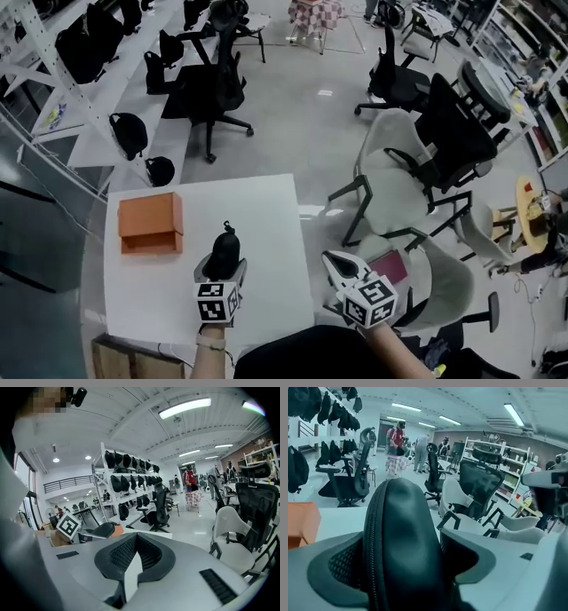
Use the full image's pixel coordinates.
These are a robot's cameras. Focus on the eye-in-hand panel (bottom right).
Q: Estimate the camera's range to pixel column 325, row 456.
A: I'd say 20.3 in.
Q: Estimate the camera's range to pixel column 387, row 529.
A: I'd say 3.0 in.
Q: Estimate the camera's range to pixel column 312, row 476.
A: I'd say 21.5 in.
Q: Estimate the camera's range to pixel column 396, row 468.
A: I'd say 84.1 in.
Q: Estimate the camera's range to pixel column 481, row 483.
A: I'd say 45.1 in.
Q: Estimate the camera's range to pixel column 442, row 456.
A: I'd say 159.8 in.
